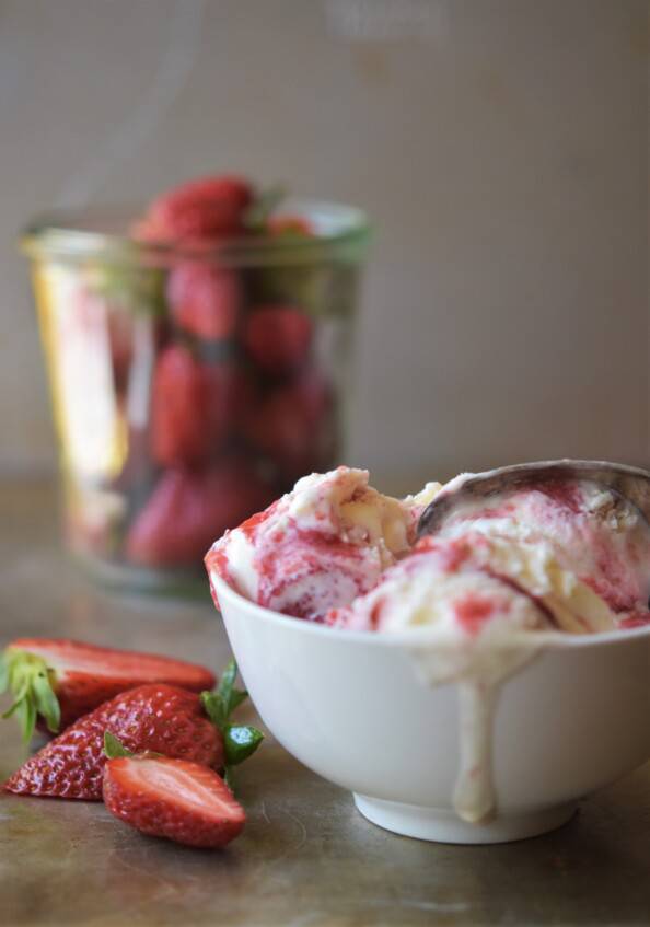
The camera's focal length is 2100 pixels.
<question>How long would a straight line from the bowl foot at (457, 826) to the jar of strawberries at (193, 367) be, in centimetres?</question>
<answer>They're about 23.7 centimetres apart.</answer>
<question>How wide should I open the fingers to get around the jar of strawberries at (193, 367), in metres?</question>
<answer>Just about 0.104 metres.</answer>
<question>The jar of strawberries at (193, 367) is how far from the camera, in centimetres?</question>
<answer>67.0 centimetres from the camera.</answer>
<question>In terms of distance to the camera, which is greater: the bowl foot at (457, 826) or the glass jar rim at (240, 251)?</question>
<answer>The glass jar rim is farther.</answer>
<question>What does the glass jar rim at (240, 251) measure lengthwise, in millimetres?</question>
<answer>Roughly 113 millimetres.</answer>
